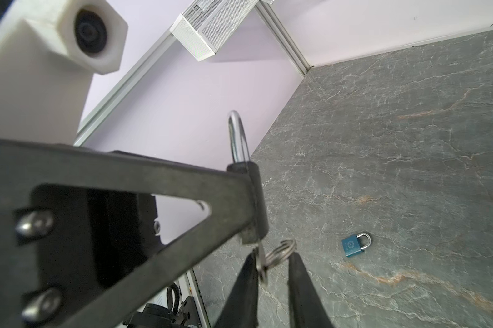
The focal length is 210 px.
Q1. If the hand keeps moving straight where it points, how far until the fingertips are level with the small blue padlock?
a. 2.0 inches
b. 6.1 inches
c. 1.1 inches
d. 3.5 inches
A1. b

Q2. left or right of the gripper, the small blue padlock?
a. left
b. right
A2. b

